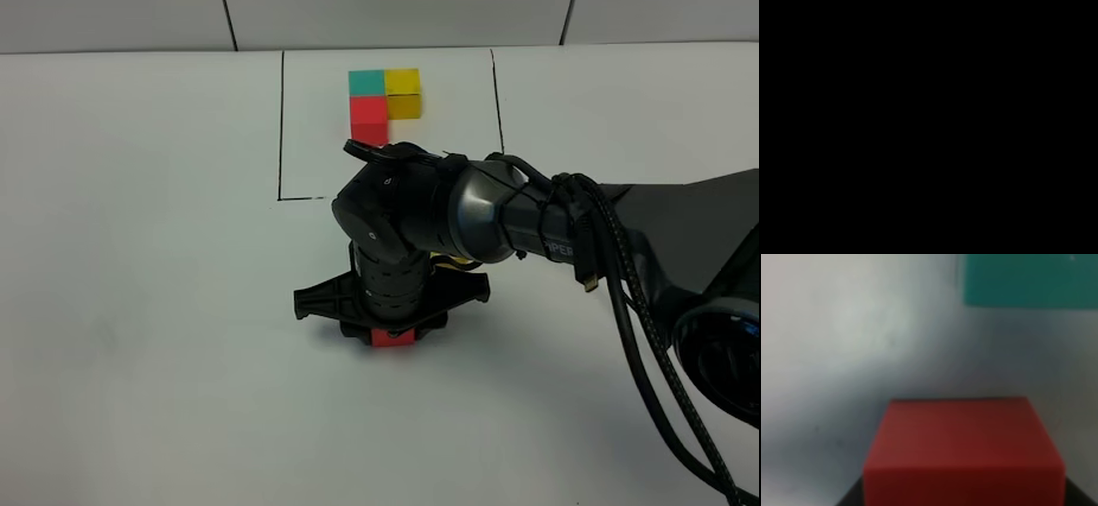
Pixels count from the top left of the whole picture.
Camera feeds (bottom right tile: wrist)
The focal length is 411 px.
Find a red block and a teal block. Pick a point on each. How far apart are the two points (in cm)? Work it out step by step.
Red block: at (961, 469), depth ≈ 9.5 cm
Teal block: at (1059, 263), depth ≈ 11.0 cm
Difference across the image ≈ 5.8 cm
Depth difference = 11.0 - 9.5 = 1.5 cm
Distance = √(difference across the image² + depth difference²) = √(5.8² + 1.5²) = 6.0 cm
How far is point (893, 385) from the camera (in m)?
0.127
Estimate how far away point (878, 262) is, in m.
0.116
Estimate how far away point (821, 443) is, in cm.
13.3
